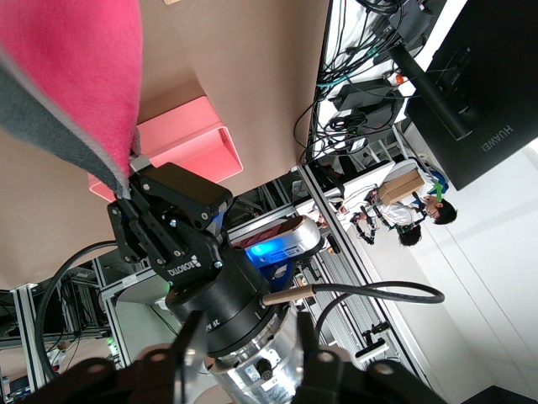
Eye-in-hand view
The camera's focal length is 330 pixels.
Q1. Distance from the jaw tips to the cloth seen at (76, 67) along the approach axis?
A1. roughly 5.5 centimeters

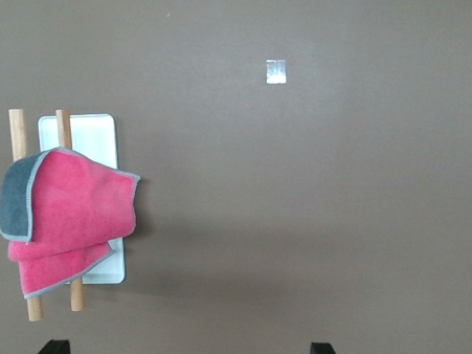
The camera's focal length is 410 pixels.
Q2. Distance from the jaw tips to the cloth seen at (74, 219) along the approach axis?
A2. roughly 29.3 centimeters

